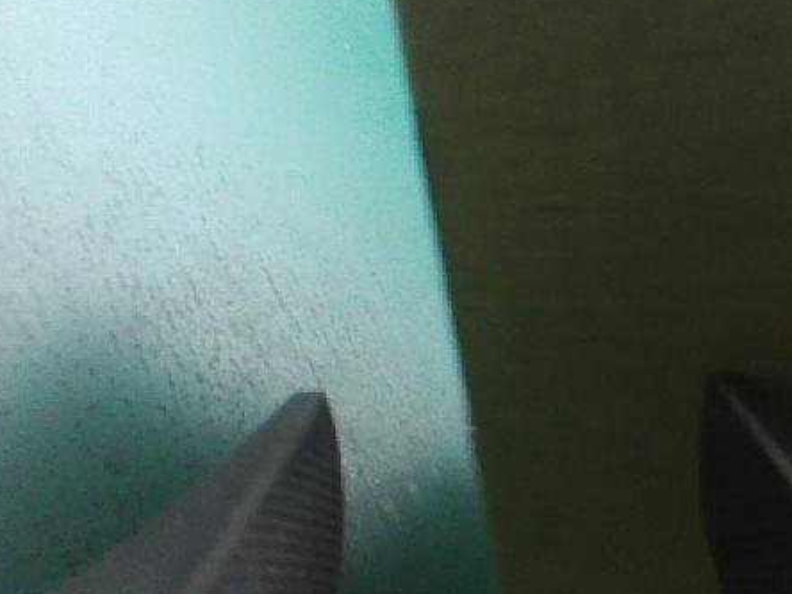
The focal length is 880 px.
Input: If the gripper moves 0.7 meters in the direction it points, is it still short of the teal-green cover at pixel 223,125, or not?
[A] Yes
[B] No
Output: B
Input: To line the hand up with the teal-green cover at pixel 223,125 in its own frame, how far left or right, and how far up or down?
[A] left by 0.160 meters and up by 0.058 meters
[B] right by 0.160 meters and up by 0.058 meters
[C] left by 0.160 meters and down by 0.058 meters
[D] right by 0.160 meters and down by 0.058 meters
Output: C
